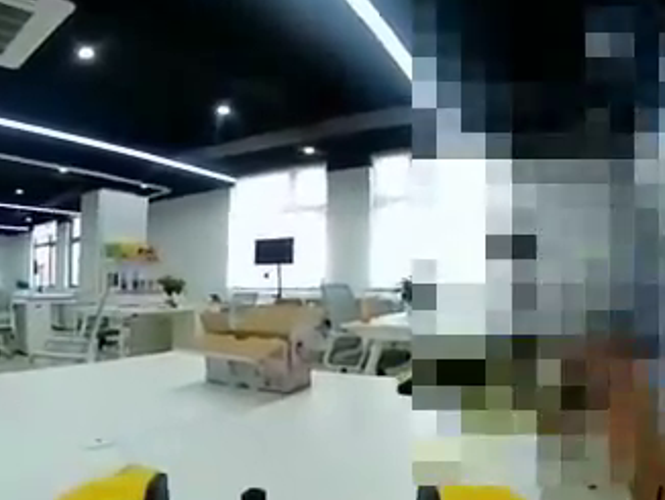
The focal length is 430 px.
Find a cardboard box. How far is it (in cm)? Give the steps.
Pixel: (256, 347)
Endpoints: (203, 338), (309, 352)
Span in pixels = √((309 − 203)² + (352 − 338)²) = 107 px
Physical span ≈ 26.1 cm
Distance from the camera = focal length × physical span ÷ span in pixels = 430 × 26.1 ÷ 107 = 104.9 cm
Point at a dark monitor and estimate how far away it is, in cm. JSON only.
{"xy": [270, 250], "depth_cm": 651.4}
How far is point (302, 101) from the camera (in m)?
4.633
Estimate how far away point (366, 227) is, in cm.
597.4
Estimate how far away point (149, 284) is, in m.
5.601
